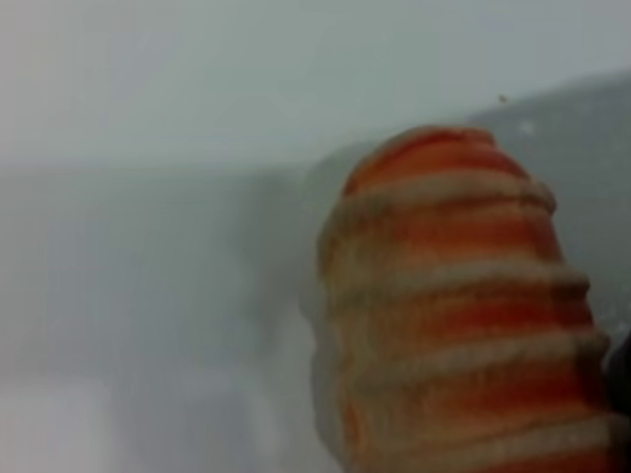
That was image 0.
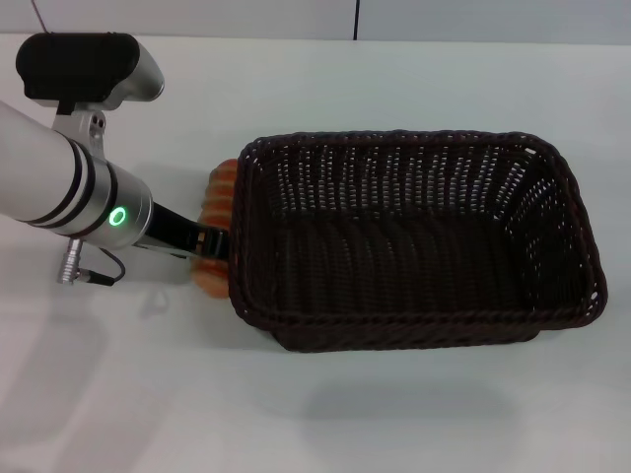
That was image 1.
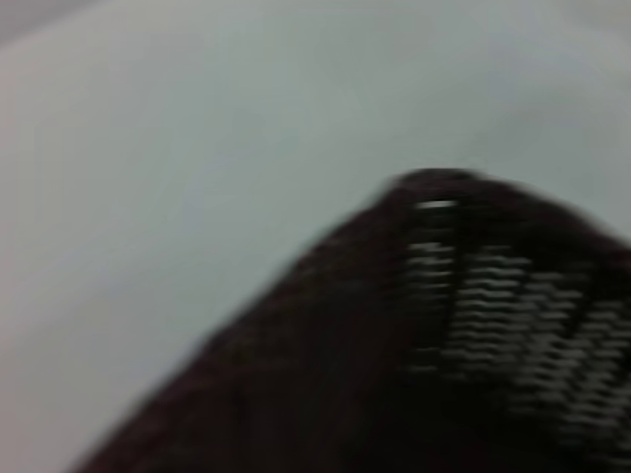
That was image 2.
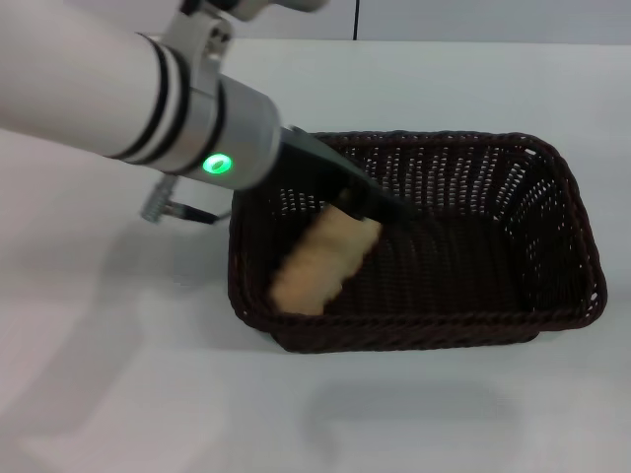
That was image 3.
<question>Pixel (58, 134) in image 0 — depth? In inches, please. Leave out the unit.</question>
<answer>9.8</answer>
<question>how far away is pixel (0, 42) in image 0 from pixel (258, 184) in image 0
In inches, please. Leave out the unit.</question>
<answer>3.3</answer>
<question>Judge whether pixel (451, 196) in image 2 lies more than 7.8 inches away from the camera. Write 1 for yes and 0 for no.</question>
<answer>1</answer>
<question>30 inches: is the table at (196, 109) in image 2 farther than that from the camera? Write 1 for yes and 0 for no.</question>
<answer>0</answer>
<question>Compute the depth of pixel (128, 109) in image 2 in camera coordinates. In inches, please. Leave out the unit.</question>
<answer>19.0</answer>
